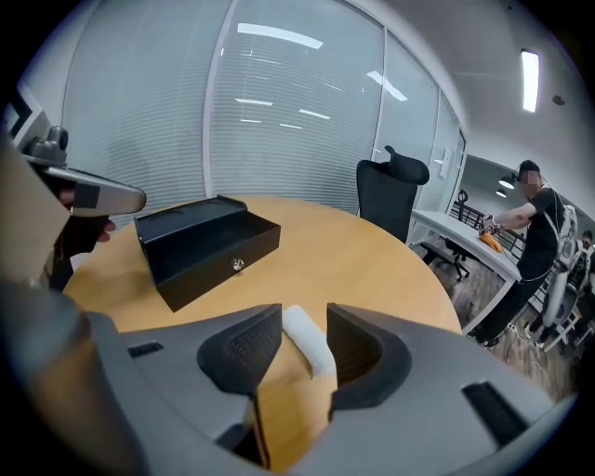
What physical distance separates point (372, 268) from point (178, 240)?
397 millimetres

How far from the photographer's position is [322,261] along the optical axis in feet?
0.965

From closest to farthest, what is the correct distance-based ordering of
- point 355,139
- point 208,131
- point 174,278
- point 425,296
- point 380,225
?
point 174,278
point 425,296
point 208,131
point 380,225
point 355,139

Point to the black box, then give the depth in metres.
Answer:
(200, 242), 0.254 metres

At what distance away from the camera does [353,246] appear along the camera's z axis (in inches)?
14.48

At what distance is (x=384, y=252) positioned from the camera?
36.2 centimetres

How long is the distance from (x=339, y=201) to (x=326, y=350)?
102.1 centimetres

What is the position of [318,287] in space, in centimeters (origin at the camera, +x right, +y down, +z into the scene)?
(3.1, 8.4, 22.9)

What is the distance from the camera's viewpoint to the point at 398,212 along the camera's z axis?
74.4 centimetres

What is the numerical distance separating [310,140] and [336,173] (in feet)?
0.930

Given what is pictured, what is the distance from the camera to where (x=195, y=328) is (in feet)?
0.186

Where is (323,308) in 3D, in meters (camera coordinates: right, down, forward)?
(0.035, 0.104, 0.194)

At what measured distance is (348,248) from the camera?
356 millimetres

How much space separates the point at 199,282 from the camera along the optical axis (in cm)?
16.7

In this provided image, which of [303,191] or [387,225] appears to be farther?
[303,191]

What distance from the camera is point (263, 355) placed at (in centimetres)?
8.3

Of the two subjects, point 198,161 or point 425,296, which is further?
point 198,161

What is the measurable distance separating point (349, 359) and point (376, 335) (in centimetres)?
3.8

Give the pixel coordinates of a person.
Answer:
[535,242]
